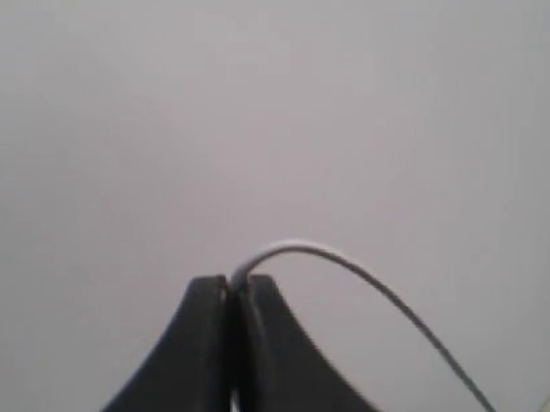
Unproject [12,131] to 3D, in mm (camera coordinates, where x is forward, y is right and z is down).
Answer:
(452, -188, -53)

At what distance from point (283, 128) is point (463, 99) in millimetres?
191

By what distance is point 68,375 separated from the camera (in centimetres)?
51.2

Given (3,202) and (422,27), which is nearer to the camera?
(3,202)

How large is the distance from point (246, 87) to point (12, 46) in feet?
0.602

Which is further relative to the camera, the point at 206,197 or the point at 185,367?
the point at 206,197

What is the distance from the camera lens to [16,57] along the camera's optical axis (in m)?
0.442

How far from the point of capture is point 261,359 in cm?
8.8

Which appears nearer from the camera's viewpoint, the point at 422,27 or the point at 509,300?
the point at 422,27

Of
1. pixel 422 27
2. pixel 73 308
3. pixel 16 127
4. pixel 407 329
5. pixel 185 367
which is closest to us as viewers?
pixel 185 367

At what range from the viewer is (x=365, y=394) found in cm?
65.5

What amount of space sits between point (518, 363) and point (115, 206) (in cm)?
48.4

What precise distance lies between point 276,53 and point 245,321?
0.454 meters

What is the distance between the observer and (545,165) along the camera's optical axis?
69.7cm

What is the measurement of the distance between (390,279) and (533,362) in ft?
0.745

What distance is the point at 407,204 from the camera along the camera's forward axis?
2.060ft

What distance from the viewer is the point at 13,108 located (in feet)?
1.472

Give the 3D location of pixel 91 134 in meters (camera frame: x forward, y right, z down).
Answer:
(0.477, -0.137, -0.054)

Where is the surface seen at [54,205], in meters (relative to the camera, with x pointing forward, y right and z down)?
(0.476, -0.164, 0.000)

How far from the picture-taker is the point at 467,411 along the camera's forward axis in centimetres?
72.3

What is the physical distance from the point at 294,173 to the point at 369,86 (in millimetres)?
104

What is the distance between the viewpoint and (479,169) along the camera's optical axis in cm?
65.8

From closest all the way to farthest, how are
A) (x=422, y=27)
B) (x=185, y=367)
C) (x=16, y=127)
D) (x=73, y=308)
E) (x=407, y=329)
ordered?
(x=185, y=367) < (x=16, y=127) < (x=73, y=308) < (x=422, y=27) < (x=407, y=329)
